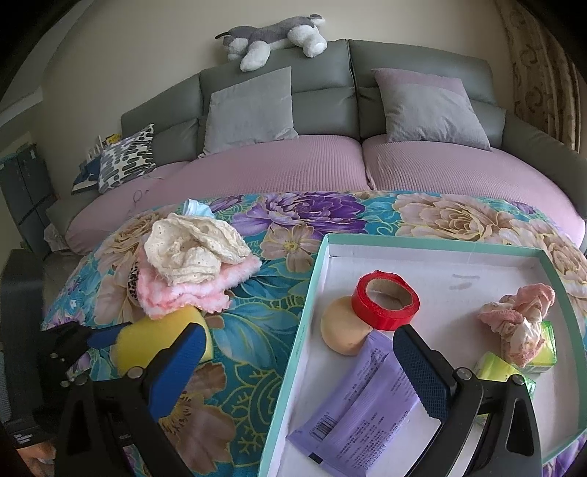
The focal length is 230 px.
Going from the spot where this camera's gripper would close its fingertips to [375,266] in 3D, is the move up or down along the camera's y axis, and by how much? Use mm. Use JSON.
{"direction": "up", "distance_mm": 28}

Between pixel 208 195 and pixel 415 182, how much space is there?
1.498ft

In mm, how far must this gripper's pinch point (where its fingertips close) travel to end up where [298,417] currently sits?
78

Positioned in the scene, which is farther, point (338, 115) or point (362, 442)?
point (338, 115)

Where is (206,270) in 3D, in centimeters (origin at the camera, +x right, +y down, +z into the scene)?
(-8.4, 1.0, 19.7)

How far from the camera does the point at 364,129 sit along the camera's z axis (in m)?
0.80

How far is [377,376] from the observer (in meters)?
0.13

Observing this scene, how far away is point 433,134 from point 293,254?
2.201ft

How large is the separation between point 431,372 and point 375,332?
0.296ft

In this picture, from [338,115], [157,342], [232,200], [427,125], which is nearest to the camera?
[157,342]

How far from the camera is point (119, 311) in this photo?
234mm

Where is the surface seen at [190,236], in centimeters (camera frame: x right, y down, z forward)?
(-10.6, -2.2, 20.6)

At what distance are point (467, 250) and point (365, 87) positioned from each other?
92.0 cm

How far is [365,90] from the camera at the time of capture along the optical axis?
733 millimetres

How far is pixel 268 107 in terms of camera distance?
728 millimetres

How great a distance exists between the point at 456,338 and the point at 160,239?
29.7 cm

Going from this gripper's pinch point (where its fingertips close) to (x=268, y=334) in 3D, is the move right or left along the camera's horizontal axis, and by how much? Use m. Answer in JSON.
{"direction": "left", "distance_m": 0.027}

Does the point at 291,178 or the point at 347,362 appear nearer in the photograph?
the point at 347,362

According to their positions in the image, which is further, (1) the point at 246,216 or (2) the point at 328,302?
(1) the point at 246,216

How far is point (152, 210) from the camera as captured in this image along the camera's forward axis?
1.560ft

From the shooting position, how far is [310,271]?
0.24 metres

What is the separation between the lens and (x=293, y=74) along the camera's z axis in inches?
29.47

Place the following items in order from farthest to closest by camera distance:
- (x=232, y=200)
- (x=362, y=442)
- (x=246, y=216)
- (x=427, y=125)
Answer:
(x=427, y=125), (x=232, y=200), (x=246, y=216), (x=362, y=442)

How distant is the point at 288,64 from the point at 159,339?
1.10m

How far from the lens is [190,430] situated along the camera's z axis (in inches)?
5.09

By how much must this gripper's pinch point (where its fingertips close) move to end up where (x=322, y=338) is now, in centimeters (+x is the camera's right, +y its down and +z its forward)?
(2.0, 3.0, 5.1)

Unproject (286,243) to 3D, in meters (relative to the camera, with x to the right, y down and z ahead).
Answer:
(-0.014, -0.020, 0.287)
